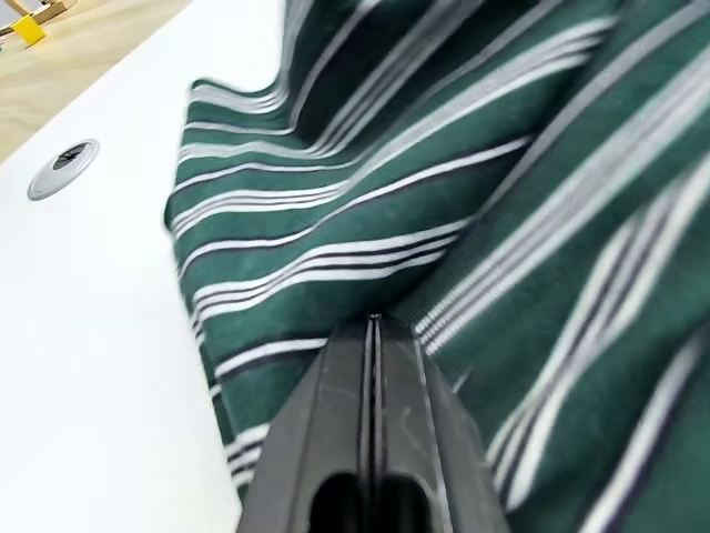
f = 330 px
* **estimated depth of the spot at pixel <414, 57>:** 4 inches
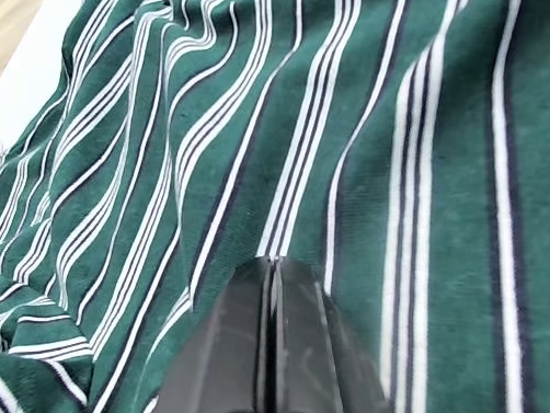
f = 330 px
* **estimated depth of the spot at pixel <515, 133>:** 4 inches
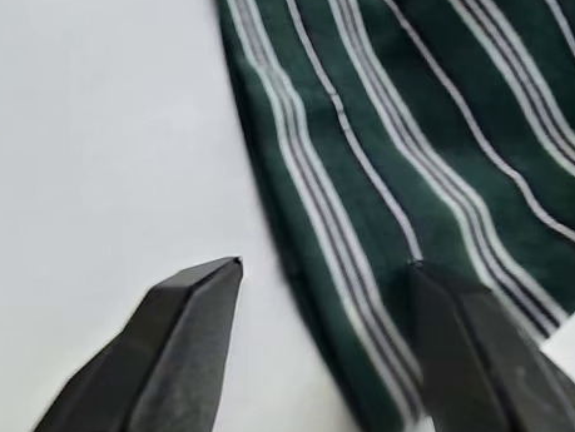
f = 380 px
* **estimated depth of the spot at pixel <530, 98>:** 4 inches
